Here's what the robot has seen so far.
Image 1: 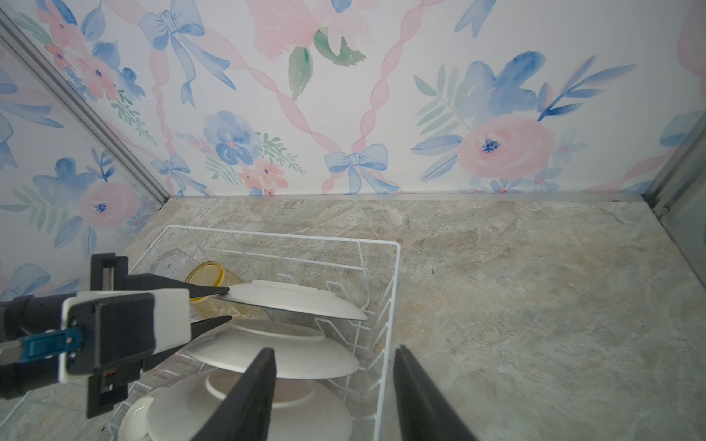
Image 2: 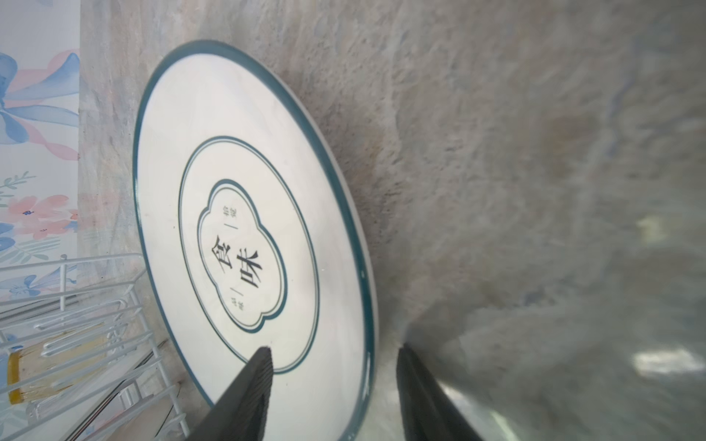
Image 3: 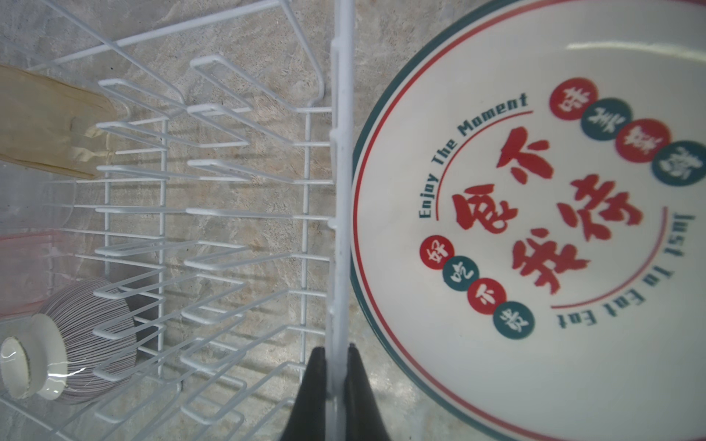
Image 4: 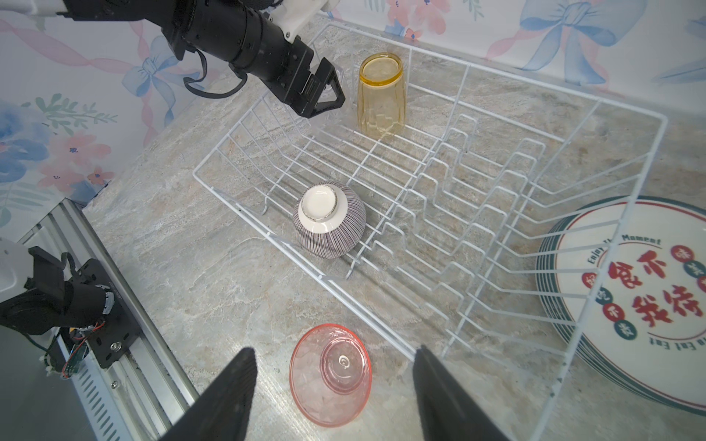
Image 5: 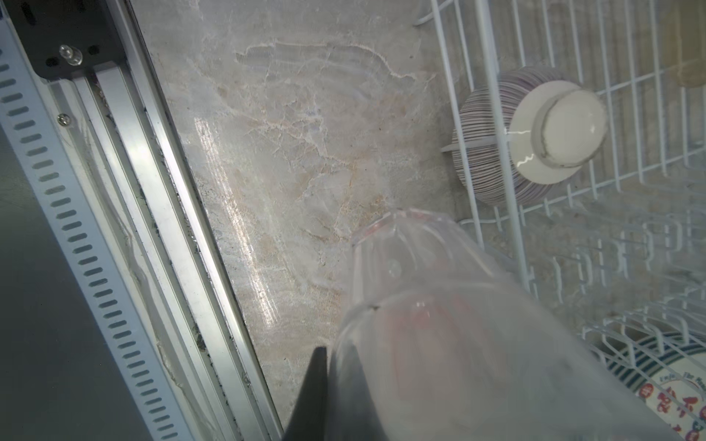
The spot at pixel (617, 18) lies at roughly 9.6in from the camera.
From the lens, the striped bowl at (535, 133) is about 6.9in away.
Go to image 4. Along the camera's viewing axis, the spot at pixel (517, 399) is 10.8in out.
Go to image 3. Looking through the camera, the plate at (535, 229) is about 5.0in away.
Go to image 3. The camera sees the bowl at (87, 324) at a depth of 8.2in.
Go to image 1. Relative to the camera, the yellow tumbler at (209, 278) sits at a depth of 14.9in.
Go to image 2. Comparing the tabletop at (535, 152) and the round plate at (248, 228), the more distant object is the round plate.
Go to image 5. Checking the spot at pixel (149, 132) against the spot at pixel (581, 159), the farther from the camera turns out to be the spot at pixel (149, 132).
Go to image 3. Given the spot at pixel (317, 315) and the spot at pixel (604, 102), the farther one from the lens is the spot at pixel (317, 315).
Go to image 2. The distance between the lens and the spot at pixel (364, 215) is 3.8in.
